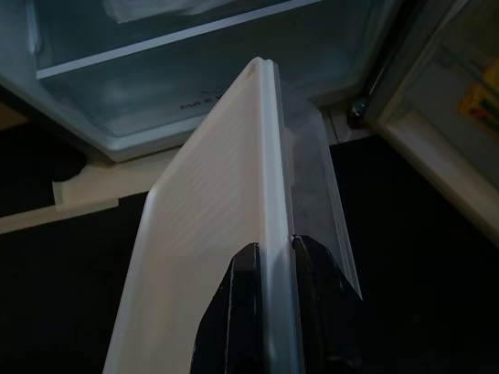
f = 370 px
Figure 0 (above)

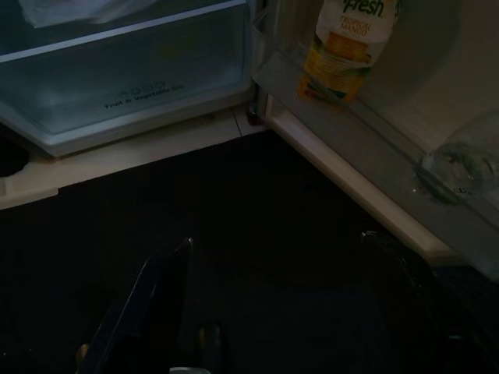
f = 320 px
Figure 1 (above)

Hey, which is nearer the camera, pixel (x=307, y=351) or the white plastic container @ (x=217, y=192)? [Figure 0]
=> Pixel (x=307, y=351)
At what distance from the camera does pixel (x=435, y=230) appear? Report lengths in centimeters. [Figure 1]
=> 37.4 cm
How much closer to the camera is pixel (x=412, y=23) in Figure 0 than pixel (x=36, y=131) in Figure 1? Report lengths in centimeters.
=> 18.8 cm
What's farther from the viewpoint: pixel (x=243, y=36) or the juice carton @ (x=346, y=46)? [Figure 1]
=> Pixel (x=243, y=36)
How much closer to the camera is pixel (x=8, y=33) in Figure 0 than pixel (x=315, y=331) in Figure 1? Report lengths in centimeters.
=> 22.1 cm
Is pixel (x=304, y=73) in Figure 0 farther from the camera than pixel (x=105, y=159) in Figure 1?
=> No
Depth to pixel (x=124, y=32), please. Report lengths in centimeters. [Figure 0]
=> 43.4 cm
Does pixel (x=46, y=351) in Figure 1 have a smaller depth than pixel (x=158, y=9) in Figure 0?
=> No
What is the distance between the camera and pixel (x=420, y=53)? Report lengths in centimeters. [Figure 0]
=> 41.2 cm
